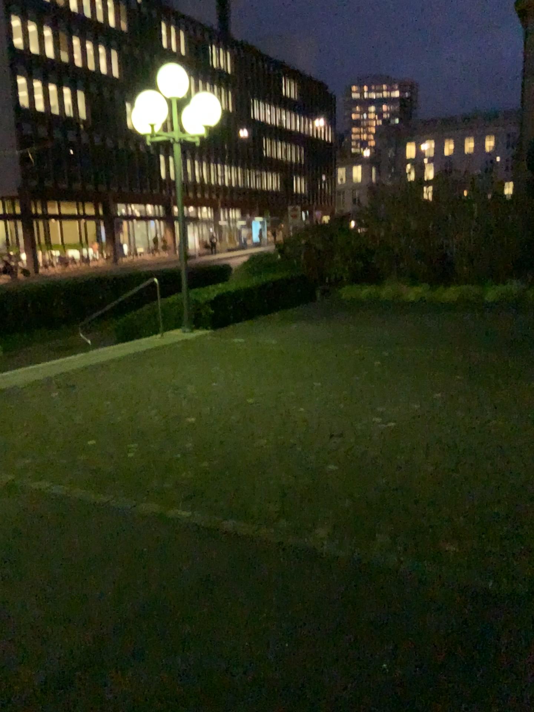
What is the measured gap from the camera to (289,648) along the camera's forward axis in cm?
226

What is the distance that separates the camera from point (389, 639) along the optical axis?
7.43 feet

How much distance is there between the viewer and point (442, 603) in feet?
8.10

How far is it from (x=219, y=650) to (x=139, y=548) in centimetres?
89

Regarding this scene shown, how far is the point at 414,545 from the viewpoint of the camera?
2.93 metres

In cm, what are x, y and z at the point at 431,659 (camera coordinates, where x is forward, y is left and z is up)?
(216, -60, -113)

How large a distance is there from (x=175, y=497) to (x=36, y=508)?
0.81m

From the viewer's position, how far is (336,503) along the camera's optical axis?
11.1 feet

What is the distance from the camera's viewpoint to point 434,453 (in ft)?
13.2

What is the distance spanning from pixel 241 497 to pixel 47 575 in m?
1.15

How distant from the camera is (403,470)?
149 inches

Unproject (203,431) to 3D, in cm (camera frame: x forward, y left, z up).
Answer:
(467, 49, -65)

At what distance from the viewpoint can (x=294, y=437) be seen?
14.7 ft

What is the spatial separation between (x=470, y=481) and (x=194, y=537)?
1686 millimetres

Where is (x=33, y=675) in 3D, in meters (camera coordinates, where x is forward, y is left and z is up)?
(2.17, 0.85, -1.20)

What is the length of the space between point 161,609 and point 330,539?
932 millimetres

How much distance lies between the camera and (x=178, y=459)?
13.6ft
